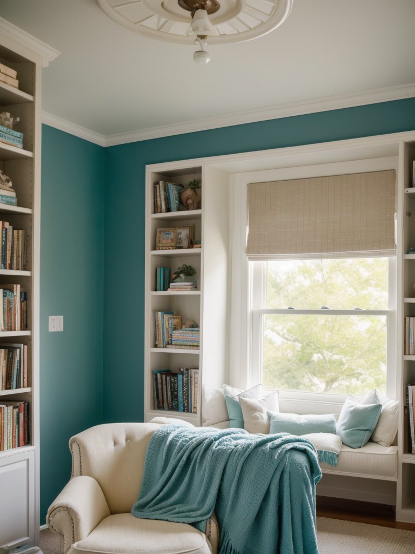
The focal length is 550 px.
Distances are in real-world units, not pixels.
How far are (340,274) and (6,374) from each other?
91.7 inches

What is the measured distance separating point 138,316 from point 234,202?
3.77 ft

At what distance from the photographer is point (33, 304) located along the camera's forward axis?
9.27 feet

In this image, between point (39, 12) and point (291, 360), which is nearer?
point (39, 12)

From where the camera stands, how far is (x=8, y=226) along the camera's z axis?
2.76 metres

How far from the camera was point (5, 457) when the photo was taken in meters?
2.65

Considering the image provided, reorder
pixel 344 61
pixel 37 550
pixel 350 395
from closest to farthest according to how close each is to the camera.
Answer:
pixel 37 550, pixel 344 61, pixel 350 395

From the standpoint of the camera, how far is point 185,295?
4230 millimetres

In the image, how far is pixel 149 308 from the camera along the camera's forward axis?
4.12 metres

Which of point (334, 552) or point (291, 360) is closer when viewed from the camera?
point (334, 552)

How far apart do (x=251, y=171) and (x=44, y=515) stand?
284 cm

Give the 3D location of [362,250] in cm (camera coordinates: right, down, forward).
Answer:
(105, -18, 374)

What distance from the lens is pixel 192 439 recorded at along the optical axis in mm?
2744

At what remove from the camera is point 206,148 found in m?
4.04

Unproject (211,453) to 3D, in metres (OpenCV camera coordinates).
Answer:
(0.02, 0.84, 2.62)

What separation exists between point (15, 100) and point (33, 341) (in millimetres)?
1247

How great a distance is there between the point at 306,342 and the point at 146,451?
164cm

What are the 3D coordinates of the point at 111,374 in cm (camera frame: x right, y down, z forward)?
(-76, 77, 434)

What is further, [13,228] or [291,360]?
[291,360]

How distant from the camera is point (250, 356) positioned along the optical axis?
419cm

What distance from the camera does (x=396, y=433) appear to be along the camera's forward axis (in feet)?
11.3

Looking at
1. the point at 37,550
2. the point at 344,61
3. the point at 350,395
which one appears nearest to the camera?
the point at 37,550

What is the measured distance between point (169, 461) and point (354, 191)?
2209mm
